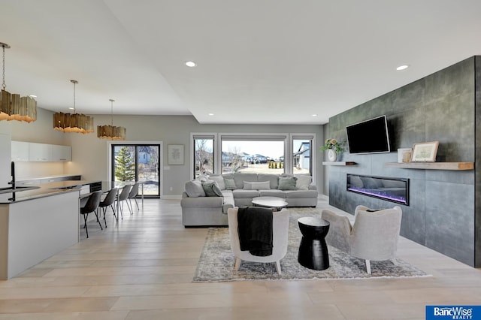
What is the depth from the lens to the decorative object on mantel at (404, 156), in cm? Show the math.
Edge pixels: (404, 147), (404, 162)
Physical size across the line of sight ≈ 23.5 cm
Size in the image = 162 − 147 = 15 px
Focal length ≈ 210 px
Depth = focal length × physical size / size in the image = 210 × 23.5 / 15 = 329.0 cm
